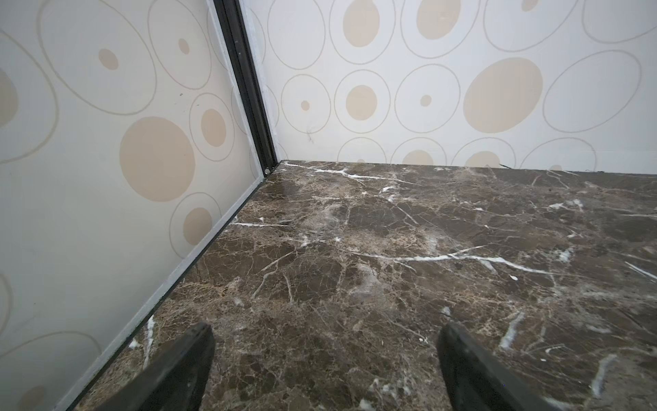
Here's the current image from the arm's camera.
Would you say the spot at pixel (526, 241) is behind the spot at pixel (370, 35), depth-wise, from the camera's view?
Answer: No
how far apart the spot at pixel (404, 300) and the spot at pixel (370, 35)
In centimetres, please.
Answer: 37.1 centimeters
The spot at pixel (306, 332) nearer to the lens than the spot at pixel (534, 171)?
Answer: Yes
